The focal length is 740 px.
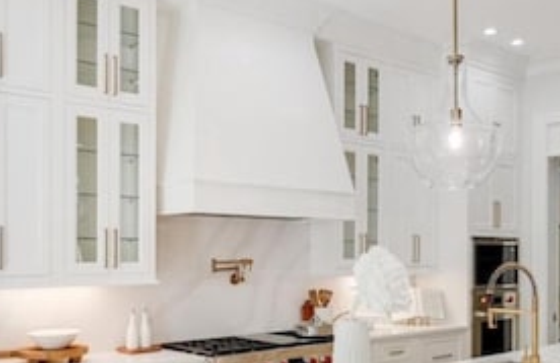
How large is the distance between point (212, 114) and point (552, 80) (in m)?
3.14

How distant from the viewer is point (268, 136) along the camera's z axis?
14.2ft

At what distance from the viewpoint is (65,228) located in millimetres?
3720

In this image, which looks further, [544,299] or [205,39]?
[544,299]

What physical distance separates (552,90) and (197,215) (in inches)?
125

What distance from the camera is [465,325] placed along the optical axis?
543cm

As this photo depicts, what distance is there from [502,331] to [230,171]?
2778mm

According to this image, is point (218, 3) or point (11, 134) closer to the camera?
point (11, 134)

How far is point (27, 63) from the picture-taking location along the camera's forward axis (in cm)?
368

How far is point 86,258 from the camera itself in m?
3.79

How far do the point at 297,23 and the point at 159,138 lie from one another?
1129mm

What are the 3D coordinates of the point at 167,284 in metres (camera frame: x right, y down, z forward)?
(-0.66, 0.62, 4.43)

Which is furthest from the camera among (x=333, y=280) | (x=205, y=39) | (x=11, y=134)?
(x=333, y=280)

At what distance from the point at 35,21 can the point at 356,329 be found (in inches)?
98.4

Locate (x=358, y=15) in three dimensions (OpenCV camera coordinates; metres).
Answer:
(0.52, -1.06, 4.92)

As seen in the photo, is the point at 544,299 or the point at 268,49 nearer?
the point at 268,49

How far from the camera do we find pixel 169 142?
4.21 metres

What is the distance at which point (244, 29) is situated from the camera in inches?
174

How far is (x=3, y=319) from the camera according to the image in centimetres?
384

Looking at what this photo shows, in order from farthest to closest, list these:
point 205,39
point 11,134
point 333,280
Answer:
1. point 333,280
2. point 205,39
3. point 11,134

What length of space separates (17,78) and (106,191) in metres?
0.67

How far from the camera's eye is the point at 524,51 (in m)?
5.80

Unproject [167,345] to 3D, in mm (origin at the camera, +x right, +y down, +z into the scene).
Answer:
(-635, 937, 4207)
